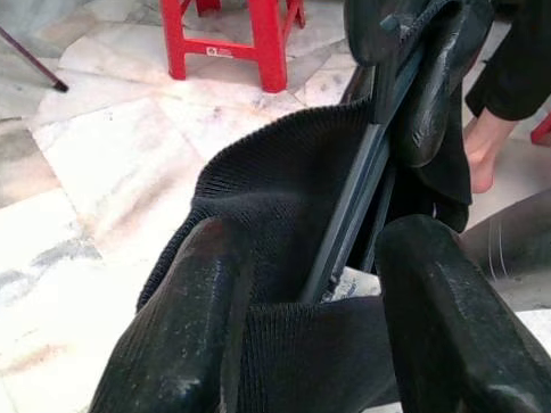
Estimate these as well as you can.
Does the spot at x=487, y=186 sit beyond the 510 mm mark from the camera?
Yep.
How much more distant than the spot at x=434, y=294 is the spot at x=337, y=245? Answer in a sentence.
Along the optical axis, the spot at x=337, y=245 lies beyond the spot at x=434, y=294 by 52 mm.
Is it the spot at x=510, y=239 or the spot at x=74, y=238 that's farther from the camera? Answer in a sentence.
Ranking the spot at x=510, y=239 and the spot at x=74, y=238 by depth, the farther comes out as the spot at x=74, y=238.
Quick one: depth of the spot at x=161, y=91? Answer in a sentence.
The spot at x=161, y=91 sits 1285 mm from the camera.
What is the depth value of the spot at x=31, y=175? Answer in a sentence.
Along the camera's viewing axis, the spot at x=31, y=175 is 1138 mm out.
How far apart are the spot at x=487, y=186 and the spot at x=161, y=91 in real space, point to point? Answer in a sentence.
The real-world distance between the spot at x=487, y=186 and the spot at x=161, y=91 is approximately 874 mm.
